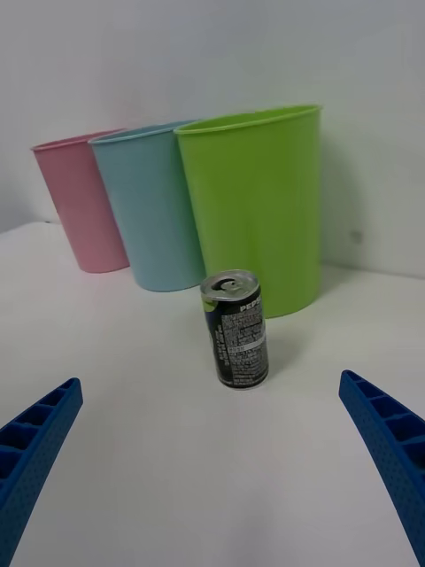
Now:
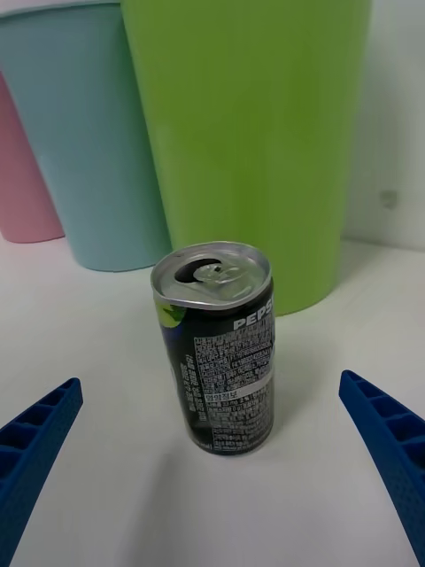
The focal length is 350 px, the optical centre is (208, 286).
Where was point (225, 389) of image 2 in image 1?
[238, 344]
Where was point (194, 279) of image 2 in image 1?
[221, 288]
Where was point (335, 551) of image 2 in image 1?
[295, 426]
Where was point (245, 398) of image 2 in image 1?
[248, 351]
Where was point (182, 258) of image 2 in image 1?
[215, 278]
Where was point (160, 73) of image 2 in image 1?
[200, 176]
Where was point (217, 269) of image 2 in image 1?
[232, 283]
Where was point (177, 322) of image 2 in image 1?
[213, 307]
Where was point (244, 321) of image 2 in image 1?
[245, 307]
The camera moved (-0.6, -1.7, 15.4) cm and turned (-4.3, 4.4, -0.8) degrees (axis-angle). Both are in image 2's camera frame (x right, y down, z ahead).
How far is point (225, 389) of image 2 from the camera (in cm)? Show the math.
In image 1: (238, 344)
Lens distortion: small
Corrected for the turn = (238, 344) rotated by (4.3, -4.4, 0.8) degrees = (210, 317)
Shift in y = 317 − 389 = -72 px
Pixels from centre = 317 − 286 = 31 px
Depth = (focal length × move down − pixels from centre × move ahead) ÷ shift = (350 × (-1.7) − 31 × 15.4) ÷ (-72) = (-595 − 477.4) ÷ (-72) = -1072.4 ÷ (-72) = 14.9 cm
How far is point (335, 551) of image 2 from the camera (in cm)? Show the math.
In image 1: (295, 426)
Lens distortion: too large to triangulate
Estimated depth ≈ 14.6 cm
